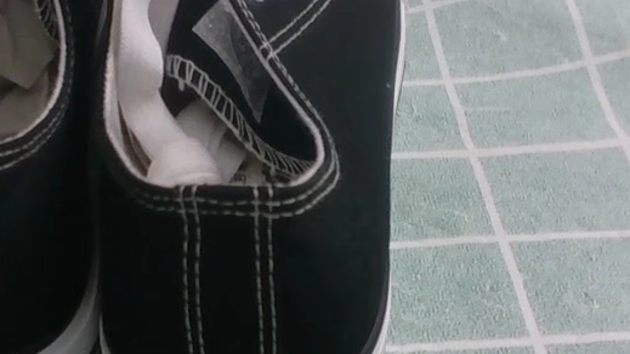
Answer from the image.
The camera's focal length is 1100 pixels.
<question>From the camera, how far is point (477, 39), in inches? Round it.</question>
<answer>16 inches</answer>
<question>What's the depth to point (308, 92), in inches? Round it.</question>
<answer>9 inches</answer>
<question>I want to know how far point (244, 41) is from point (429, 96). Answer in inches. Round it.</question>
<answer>7 inches</answer>
